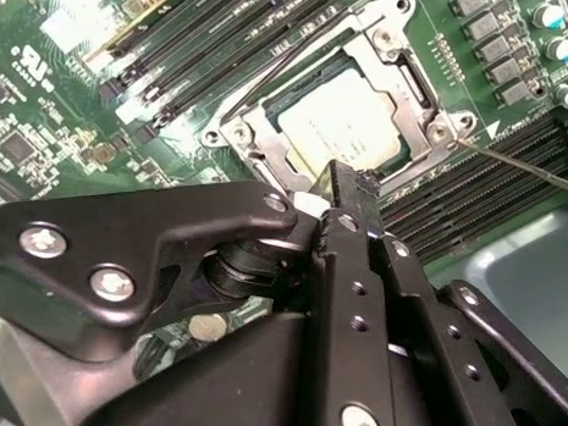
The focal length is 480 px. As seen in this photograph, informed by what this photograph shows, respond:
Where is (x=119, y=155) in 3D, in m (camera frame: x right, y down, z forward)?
(-0.073, -0.025, 0.218)

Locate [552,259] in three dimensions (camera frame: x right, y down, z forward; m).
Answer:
(0.120, 0.021, 0.208)

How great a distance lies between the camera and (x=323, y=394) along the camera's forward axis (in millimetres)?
65

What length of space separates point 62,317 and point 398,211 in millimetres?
177

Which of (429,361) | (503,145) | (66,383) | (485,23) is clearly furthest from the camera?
(503,145)

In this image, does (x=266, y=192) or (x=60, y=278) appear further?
(x=266, y=192)

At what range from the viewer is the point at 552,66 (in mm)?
193

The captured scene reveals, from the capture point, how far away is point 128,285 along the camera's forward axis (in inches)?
2.87

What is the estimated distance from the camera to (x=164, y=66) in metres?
0.20

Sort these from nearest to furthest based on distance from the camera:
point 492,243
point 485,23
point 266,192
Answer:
point 266,192
point 485,23
point 492,243

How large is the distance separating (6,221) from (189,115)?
14.1 centimetres

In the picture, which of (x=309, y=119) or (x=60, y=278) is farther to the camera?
(x=309, y=119)

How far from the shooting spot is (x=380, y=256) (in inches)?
4.86

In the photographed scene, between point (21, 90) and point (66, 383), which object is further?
point (21, 90)

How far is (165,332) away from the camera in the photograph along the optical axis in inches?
10.41

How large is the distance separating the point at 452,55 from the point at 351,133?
51mm

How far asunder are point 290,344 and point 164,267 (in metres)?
0.03

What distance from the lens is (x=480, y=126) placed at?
20.6 centimetres

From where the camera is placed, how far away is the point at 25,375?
0.07 metres

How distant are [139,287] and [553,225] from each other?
0.692 ft

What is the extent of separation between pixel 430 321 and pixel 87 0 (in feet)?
0.57

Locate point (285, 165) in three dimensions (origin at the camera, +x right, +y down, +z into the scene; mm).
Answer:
(1, -21, 210)

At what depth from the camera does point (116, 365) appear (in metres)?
0.07
